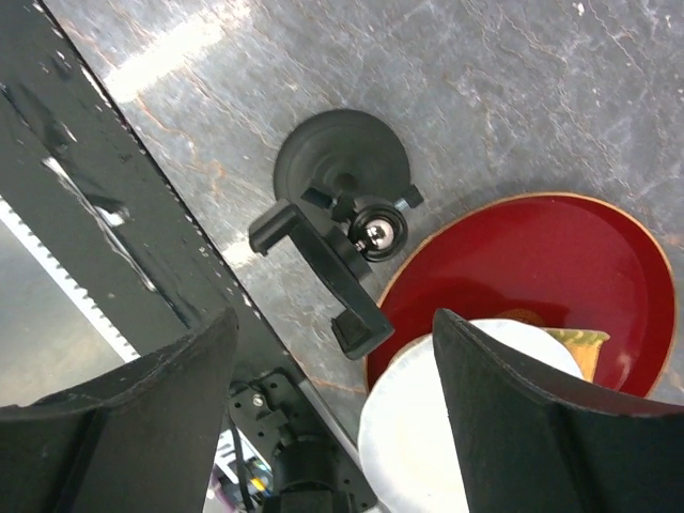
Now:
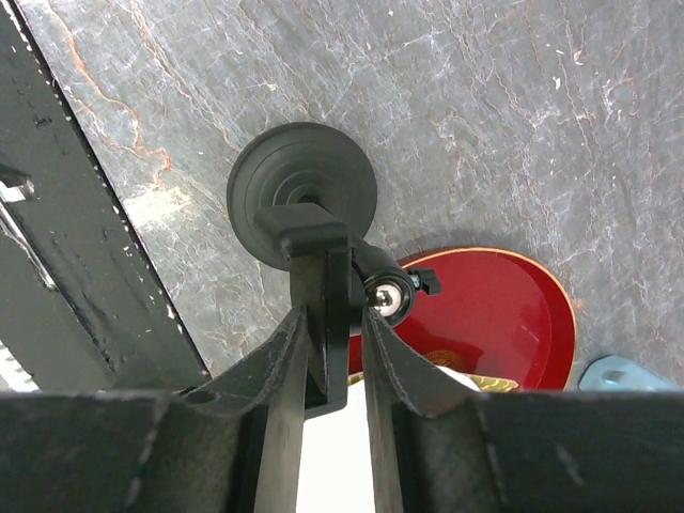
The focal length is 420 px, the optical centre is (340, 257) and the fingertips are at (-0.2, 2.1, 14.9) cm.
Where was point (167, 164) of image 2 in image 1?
[221, 172]
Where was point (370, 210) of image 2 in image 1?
[403, 178]
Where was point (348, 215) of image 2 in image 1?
[382, 186]
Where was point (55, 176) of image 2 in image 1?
[140, 199]
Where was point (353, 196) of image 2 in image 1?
[383, 167]
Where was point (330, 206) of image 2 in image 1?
[363, 180]
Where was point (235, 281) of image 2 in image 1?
[296, 265]
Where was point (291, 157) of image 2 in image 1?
[319, 144]
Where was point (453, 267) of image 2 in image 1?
[508, 222]
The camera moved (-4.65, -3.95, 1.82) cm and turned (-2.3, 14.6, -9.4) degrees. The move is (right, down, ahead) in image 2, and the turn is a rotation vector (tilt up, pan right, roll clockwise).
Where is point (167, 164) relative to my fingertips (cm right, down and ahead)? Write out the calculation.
In image 1: (221, 172)
Lens distortion: small
Without the rotation = (221, 172) rotated by (2.3, -14.6, 9.4) degrees = (112, 114)
Shift in x = 112 − 167 = -55 px
Pixels from centre = 112 − 340 = -228 px
Depth = (focal length × move right − pixels from centre × move ahead) / shift = (420 × (-4.65) − (-228) × 1.82) / (-55) = (-1953 − (-414.96)) / (-55) = -1538.04 / (-55) = 28.0 cm
Right of the camera = (x − centre x) × depth / focal length = (167 − 340) × 28.0 / 420 = -11.5 cm
Down from the camera = (y − centre y) × depth / focal length = (164 − 257) × 28.0 / 420 = -6.2 cm
Offset = (right, down, depth) − fingertips = (-11.5, -6.2, 28.0) − (-0.2, 2.1, 14.9) = (-11.3, -8.3, 13.1) cm
Between the fingers? no
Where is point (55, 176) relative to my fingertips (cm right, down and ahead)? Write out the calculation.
In image 1: (140, 199)
Lens distortion: small
Without the rotation = (140, 199) rotated by (2.3, -14.6, 9.4) degrees = (2, 122)
Shift in y = 122 − 176 = -54 px
Pixels from centre = 122 − 257 = -135 px
Depth = (focal length × move down − pixels from centre × move ahead) / shift = (420 × (-3.95) − (-135) × 1.82) / (-54) = (-1659 − (-245.7)) / (-54) = -1413.3 / (-54) = 26.2 cm
Right of the camera ≈ -18.1 cm
Down from the camera ≈ -5.1 cm
Offset = (right, down, depth) − fingertips = (-18.1, -5.1, 26.2) − (-0.2, 2.1, 14.9) = (-17.9, -7.2, 11.3) cm
Between the fingers? no
